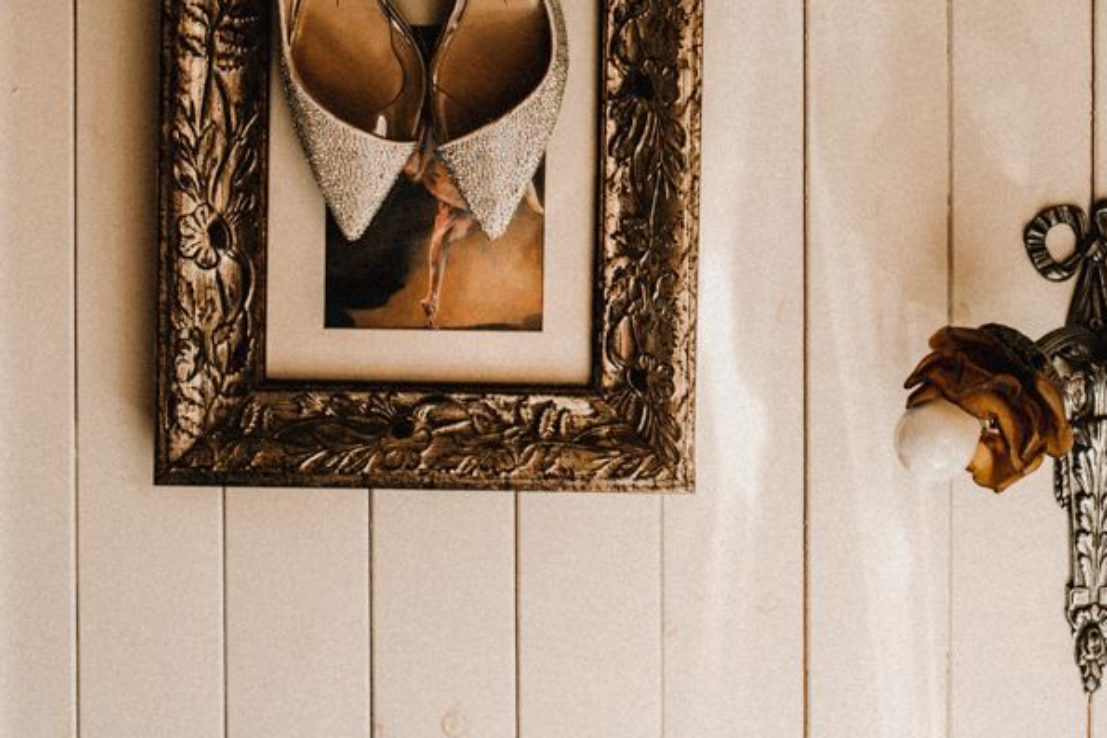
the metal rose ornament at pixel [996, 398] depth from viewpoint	94.8 centimetres.
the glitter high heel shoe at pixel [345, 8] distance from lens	102.3 centimetres.
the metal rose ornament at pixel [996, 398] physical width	9.6 centimetres.
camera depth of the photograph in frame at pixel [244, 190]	103.9 centimetres.
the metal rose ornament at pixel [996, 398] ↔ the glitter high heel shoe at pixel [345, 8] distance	45.8 centimetres.
